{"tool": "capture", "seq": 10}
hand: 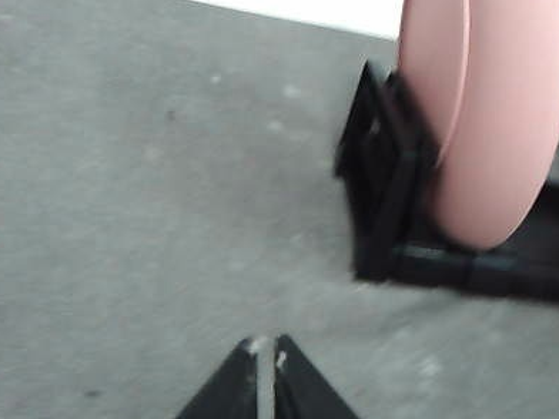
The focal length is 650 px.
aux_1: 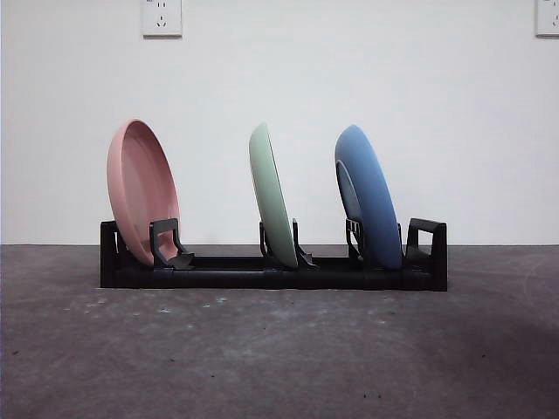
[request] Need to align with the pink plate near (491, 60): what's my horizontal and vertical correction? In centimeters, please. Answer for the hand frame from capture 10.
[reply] You'd go 9.1 centimetres right and 3.3 centimetres up.
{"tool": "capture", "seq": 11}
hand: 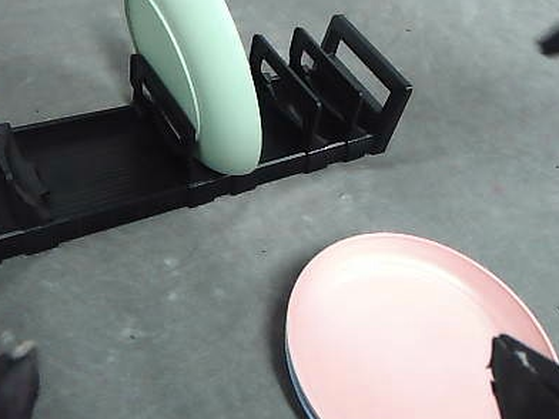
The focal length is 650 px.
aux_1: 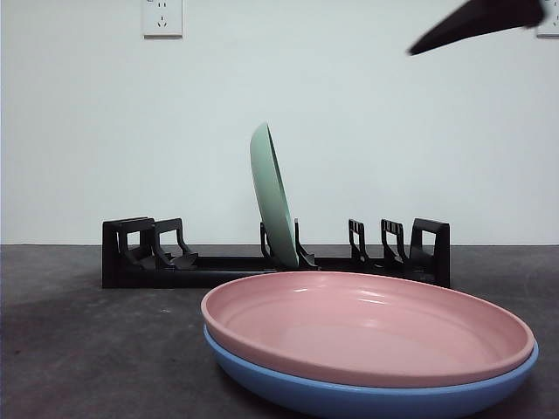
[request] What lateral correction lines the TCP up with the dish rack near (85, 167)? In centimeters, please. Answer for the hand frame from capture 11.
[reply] My estimate is 14.9 centimetres left.
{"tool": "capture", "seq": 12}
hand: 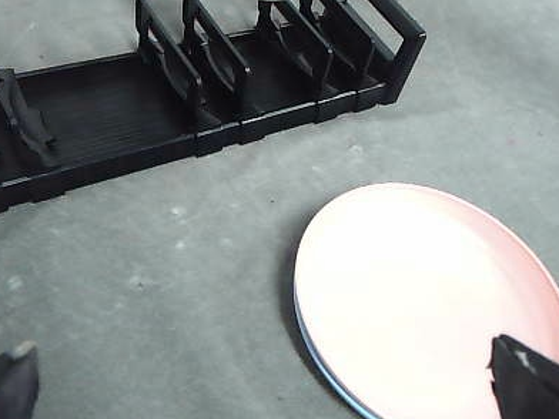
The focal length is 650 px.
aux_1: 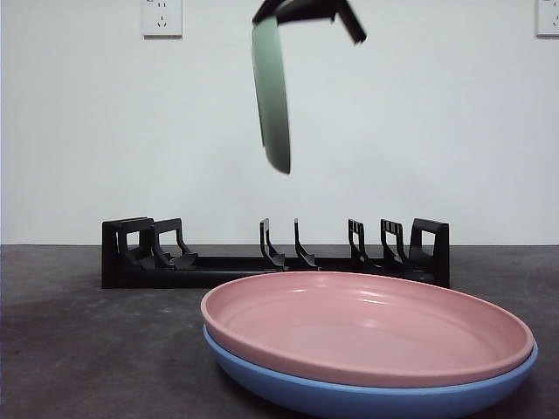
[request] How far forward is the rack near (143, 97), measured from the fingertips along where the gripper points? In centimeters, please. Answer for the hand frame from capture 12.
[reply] Something like 43.3 centimetres.
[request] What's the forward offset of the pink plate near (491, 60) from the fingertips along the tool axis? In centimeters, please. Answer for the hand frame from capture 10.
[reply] That'd be 16.4 centimetres.
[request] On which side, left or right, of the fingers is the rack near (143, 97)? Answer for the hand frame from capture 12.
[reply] Looks like left.
